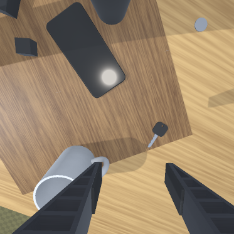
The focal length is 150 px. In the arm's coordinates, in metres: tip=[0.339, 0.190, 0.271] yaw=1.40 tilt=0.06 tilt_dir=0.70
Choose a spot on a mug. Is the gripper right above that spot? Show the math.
Mug: pixel (66, 169)
Going straight down, the gripper lands at: (123, 121)
Error right in the image: about -0.087 m
Error up in the image: about -0.051 m
Image right, in the arm's axes = (cos(yaw), sin(yaw)) = (cos(1.40), sin(1.40)) = (0.170, 0.985)
Image up, in the arm's axes = (-sin(yaw), cos(yaw)) = (-0.985, 0.170)
Move = error right * image right + error up * image up = -0.087 * (0.170, 0.985) + (-0.051) * (-0.985, 0.170) = (0.035, -0.094) m
Goal = tip + move = (0.339, 0.190) + (0.035, -0.094) = (0.374, 0.096) m
Length of the move = sqrt(0.035^2 + (-0.094)^2) = 0.100 m
Lined up (within 0.02 m)? 0.100 >= 0.02, so no
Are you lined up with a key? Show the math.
Key: pixel (158, 131)
Going straight down, the gripper lands at: (123, 121)
Error right in the image: about 0.071 m
Error up in the image: about -0.018 m
Image right, in the arm's axes = (cos(yaw), sin(yaw)) = (cos(1.40), sin(1.40)) = (0.170, 0.985)
Image up, in the arm's axes = (-sin(yaw), cos(yaw)) = (-0.985, 0.170)
Move = error right * image right + error up * image up = 0.071 * (0.170, 0.985) + (-0.018) * (-0.985, 0.170) = (0.030, 0.067) m
Goal = tip + move = (0.339, 0.190) + (0.030, 0.067) = (0.369, 0.257) m
Length of the move = sqrt(0.030^2 + 0.067^2) = 0.073 m
Lined up (within 0.02 m)? 0.073 >= 0.02, so no
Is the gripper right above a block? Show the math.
Block: pixel (25, 46)
Going straight down, the gripper lands at: (123, 121)
Error right in the image: about -0.161 m
Error up in the image: about 0.128 m
Image right, in the arm's axes = (cos(yaw), sin(yaw)) = (cos(1.40), sin(1.40)) = (0.170, 0.985)
Image up, in the arm's axes = (-sin(yaw), cos(yaw)) = (-0.985, 0.170)
Move = error right * image right + error up * image up = -0.161 * (0.170, 0.985) + 0.128 * (-0.985, 0.170) = (-0.153, -0.137) m
Goal = tip + move = (0.339, 0.190) + (-0.153, -0.137) = (0.186, 0.053) m
Length of the move = sqrt((-0.153)^2 + (-0.137)^2) = 0.205 m
Lined up (within 0.02 m)? 0.205 >= 0.02, so no
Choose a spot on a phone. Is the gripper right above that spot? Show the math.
Phone: pixel (85, 50)
Going straight down, the gripper lands at: (123, 121)
Error right in the image: about -0.068 m
Error up in the image: about 0.130 m
Image right, in the arm's axes = (cos(yaw), sin(yaw)) = (cos(1.40), sin(1.40)) = (0.170, 0.985)
Image up, in the arm's axes = (-sin(yaw), cos(yaw)) = (-0.985, 0.170)
Move = error right * image right + error up * image up = -0.068 * (0.170, 0.985) + 0.130 * (-0.985, 0.170) = (-0.140, -0.045) m
Goal = tip + move = (0.339, 0.190) + (-0.140, -0.045) = (0.199, 0.145) m
Length of the move = sqrt((-0.140)^2 + (-0.045)^2) = 0.147 m
Lined up (within 0.02 m)? 0.147 >= 0.02, so no
